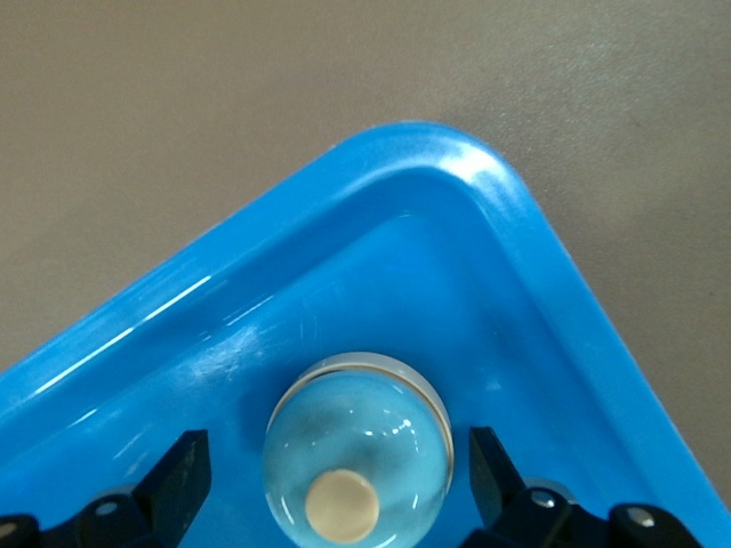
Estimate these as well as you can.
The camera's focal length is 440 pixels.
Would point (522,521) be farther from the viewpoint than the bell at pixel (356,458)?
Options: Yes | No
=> No
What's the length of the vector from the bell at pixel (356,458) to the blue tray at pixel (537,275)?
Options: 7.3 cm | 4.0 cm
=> 7.3 cm
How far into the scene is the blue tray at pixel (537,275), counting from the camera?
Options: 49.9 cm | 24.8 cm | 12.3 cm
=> 12.3 cm
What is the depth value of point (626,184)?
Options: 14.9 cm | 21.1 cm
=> 14.9 cm
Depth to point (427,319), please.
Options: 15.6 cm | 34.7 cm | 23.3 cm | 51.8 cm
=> 15.6 cm
